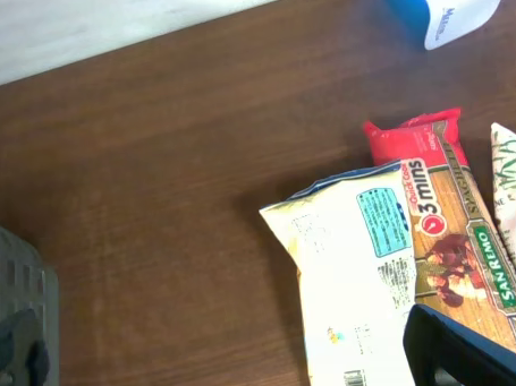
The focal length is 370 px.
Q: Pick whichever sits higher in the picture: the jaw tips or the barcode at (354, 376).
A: the jaw tips
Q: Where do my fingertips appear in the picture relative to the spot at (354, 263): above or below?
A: below
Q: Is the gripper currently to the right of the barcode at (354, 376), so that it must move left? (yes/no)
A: no
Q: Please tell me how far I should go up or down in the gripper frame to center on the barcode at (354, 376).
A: 19.5 cm down
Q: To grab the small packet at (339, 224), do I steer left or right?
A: right
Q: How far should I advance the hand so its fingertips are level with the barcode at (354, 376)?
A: 13.7 cm
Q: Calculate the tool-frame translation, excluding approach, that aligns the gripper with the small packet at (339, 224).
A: 10.1 cm right, 9.2 cm down
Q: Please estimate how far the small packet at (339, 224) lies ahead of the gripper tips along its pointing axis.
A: 21.1 cm
